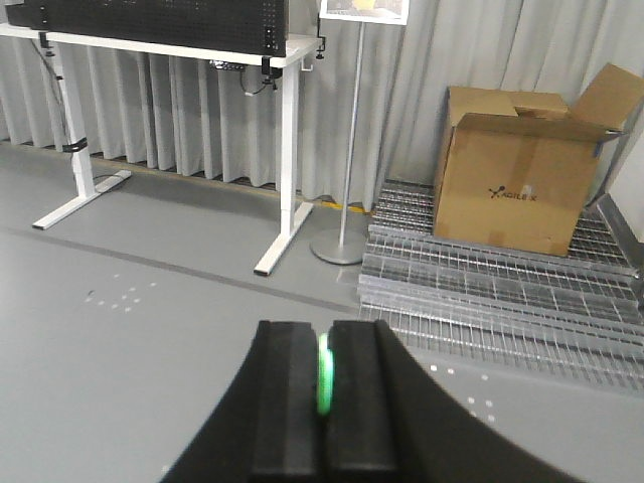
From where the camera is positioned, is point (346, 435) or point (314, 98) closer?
point (346, 435)

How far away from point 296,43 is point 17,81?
1857 millimetres

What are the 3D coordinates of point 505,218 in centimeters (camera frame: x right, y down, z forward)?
(66.9, -1.9, 180.9)

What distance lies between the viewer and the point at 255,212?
2419mm

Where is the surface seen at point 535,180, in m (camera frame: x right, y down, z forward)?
(0.741, -0.151, 1.726)

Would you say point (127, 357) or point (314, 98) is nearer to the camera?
point (127, 357)

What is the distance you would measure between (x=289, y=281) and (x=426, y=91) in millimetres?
1091

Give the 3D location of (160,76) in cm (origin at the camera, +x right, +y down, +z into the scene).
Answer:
(-80.1, -73.4, 248.3)

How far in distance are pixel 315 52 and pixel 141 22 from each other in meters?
0.678

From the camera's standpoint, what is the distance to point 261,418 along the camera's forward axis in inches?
3.38

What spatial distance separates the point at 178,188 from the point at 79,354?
1216 millimetres

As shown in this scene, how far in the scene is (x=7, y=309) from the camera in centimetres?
170.3

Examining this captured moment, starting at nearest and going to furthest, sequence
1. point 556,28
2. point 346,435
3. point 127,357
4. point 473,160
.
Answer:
point 346,435 → point 127,357 → point 473,160 → point 556,28

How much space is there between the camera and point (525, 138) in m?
1.668

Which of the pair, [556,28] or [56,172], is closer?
[556,28]

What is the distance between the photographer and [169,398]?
1.415 metres

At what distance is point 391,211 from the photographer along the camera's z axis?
82.59 inches

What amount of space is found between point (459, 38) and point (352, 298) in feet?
3.991

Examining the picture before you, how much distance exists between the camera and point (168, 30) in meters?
1.684

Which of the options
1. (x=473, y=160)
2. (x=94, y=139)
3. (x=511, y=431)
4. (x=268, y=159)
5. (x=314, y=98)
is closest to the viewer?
(x=511, y=431)

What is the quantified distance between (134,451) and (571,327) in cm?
139.3

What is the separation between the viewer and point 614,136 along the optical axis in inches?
59.87

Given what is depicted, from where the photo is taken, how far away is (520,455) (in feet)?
0.265
